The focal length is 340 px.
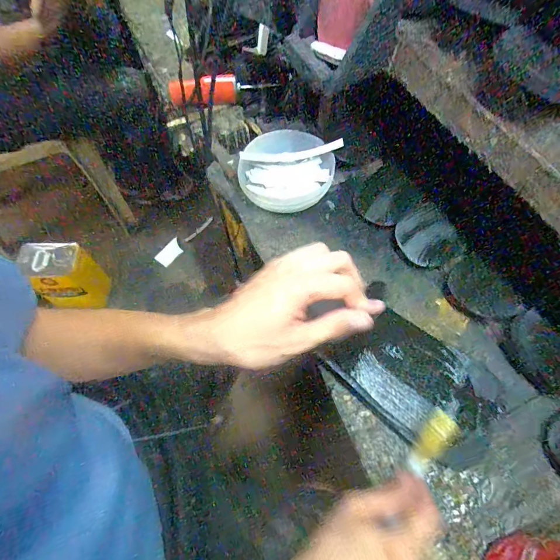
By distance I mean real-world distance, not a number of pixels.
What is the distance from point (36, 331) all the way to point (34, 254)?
2.542 ft

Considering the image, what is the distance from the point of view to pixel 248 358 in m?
0.270

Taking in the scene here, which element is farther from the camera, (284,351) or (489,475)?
(489,475)

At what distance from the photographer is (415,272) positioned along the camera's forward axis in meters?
0.494

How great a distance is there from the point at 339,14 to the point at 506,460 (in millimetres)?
551

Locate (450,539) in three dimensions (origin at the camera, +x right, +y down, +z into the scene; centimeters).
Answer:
(17.3, 26.3, 34.5)

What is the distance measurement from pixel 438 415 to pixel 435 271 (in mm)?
198

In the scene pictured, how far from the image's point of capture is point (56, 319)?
1.057ft

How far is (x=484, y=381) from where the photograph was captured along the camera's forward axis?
0.408 meters

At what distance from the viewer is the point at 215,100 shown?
2.121ft

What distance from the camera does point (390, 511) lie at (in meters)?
0.308

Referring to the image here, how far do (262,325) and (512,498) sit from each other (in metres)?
0.338

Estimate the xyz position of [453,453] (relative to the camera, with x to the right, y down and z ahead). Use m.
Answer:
(0.192, 0.193, 0.378)

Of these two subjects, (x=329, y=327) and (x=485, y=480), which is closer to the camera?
(x=329, y=327)

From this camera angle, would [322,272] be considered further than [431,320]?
No

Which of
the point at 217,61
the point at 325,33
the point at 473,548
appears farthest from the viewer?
the point at 217,61

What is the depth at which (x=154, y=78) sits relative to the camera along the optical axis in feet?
2.226

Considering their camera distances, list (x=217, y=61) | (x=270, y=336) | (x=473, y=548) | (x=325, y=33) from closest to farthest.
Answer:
(x=270, y=336), (x=473, y=548), (x=325, y=33), (x=217, y=61)

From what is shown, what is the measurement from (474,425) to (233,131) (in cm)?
63.6

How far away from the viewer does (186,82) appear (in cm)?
63.9

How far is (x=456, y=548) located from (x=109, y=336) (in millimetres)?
398

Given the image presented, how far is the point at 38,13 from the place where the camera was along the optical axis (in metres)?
0.507

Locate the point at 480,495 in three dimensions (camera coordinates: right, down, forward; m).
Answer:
(0.213, 0.230, 0.362)
